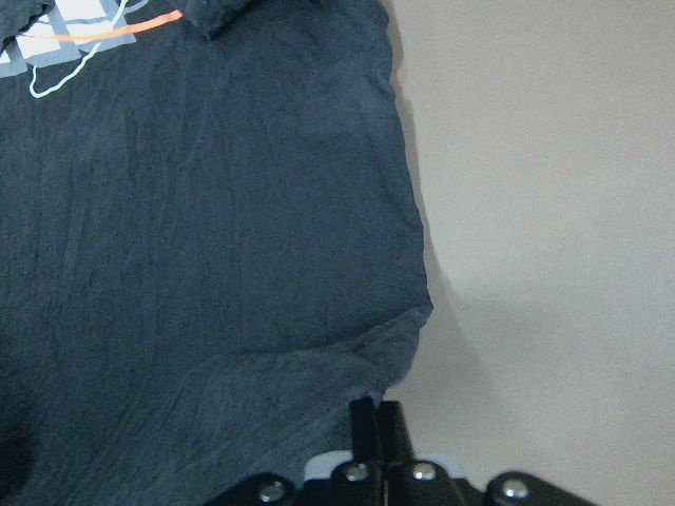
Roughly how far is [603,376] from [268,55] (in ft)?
0.991

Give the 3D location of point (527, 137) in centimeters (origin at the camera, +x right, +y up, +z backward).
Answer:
(12.6, 7.6, -32.6)

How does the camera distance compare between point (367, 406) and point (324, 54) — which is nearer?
point (367, 406)

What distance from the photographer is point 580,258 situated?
0.958 feet

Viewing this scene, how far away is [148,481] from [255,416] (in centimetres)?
8.1

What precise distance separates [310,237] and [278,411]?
0.116 metres

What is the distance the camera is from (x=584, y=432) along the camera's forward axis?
26.8 cm

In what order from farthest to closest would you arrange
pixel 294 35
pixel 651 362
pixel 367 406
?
pixel 294 35 > pixel 651 362 > pixel 367 406

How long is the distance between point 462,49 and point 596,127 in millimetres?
113

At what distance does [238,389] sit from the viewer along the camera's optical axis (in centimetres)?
26.1

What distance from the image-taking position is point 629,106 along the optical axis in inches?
12.23

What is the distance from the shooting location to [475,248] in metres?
0.313

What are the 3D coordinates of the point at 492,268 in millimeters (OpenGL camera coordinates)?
(96, -11, -306)

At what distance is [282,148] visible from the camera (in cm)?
33.1

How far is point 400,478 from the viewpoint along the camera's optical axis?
10.9cm

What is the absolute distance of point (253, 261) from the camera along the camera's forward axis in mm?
316

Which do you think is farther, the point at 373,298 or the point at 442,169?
the point at 442,169

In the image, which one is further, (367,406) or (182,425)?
(182,425)

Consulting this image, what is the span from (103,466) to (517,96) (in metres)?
0.356

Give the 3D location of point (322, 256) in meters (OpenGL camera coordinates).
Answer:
(-0.010, -0.003, -0.306)

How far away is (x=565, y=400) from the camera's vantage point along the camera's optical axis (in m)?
0.274

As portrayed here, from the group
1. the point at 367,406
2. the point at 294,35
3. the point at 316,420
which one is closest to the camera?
the point at 367,406

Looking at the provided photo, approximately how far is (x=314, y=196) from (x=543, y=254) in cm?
14.7
